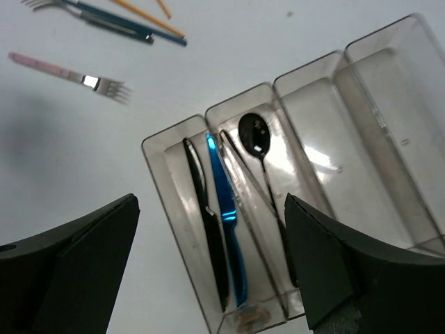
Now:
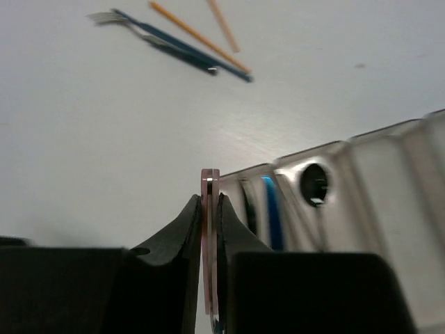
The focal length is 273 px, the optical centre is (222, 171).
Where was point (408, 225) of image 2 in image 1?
[349, 164]
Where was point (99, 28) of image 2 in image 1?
[36, 13]
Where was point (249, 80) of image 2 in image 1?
[185, 43]
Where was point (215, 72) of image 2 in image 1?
[152, 40]
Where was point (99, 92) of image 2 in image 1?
[42, 75]
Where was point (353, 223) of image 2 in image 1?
[296, 168]
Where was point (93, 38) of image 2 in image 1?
[31, 23]
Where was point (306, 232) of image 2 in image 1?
[251, 184]
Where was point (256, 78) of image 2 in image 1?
[191, 41]
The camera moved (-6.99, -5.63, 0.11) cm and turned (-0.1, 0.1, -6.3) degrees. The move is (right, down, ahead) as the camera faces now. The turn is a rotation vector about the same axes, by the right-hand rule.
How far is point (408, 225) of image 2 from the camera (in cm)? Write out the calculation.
Same point in image 1: (349, 164)
Lens distortion: small
With the camera's turn undone = (349, 164) rotated by (0.1, -0.1, 6.3) degrees = (348, 177)
Shift in x = 348 - 408 = -60 px
Pixels from centre = 348 - 222 = 126 px
Depth = (focal length * move right - pixels from centre * move ahead) / shift = (273 * (-6.99) - 126 * 0.11) / (-60) = (-1908.27 - 13.86) / (-60) = -1922.13 / (-60) = 32.0 cm
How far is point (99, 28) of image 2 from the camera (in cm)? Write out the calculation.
Same point in image 1: (36, 13)
Lens distortion: small
With the camera's turn undone = (36, 13) rotated by (0.1, -0.1, 6.3) degrees = (54, -7)
Shift in x = 54 - 99 = -45 px
Pixels from centre = 54 - 222 = -168 px
Depth = (focal length * move right - pixels from centre * move ahead) / shift = (273 * (-6.99) - (-168) * 0.11) / (-45) = (-1908.27 - (-18.48)) / (-45) = -1889.79 / (-45) = 42.0 cm
